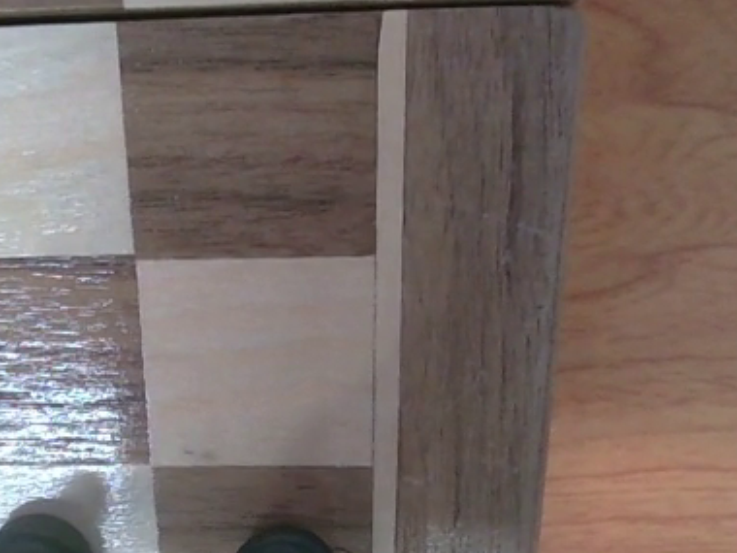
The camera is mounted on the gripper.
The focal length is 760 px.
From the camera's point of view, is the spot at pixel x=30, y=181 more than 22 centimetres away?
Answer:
no
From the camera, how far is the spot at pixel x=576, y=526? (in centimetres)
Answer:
13.7
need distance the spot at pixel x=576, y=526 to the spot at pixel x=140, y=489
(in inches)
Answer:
3.1
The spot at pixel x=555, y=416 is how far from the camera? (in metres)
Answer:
0.132
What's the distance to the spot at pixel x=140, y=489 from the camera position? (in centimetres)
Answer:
10.3
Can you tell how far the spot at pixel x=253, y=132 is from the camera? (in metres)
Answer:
0.093
